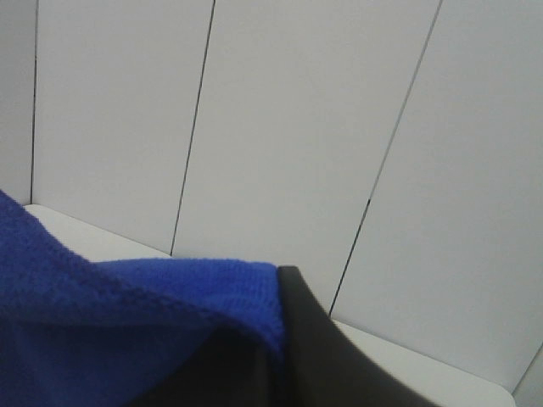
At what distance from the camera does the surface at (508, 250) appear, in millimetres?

667

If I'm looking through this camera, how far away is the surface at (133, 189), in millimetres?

859

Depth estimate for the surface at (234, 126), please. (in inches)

28.6

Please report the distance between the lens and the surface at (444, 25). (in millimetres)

577

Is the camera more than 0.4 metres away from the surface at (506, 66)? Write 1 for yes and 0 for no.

1

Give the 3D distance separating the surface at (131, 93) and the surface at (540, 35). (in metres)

0.641

